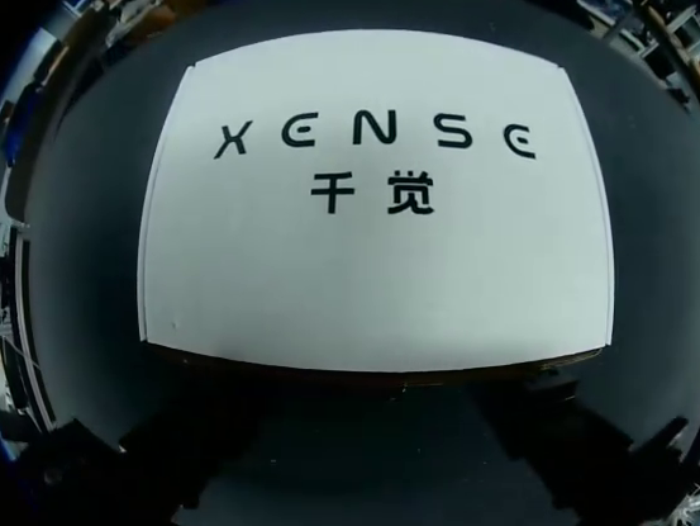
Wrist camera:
Operator: Camera distance of the spot at [399, 232]?
Robot: around 8.2 cm
Operator: Need depth of the spot at [460, 167] from the camera.
Robot: around 8.2 cm
Operator: what is distance of the box @ [375, 205] to the camera
Robot: around 8.3 cm
Operator: Length of the straight line joining the box @ [375, 205] and the spot at [285, 309]?
Robot: around 4.4 cm
Operator: Judge whether the spot at [205, 173] lies more than 16 cm away from the camera.
Robot: no
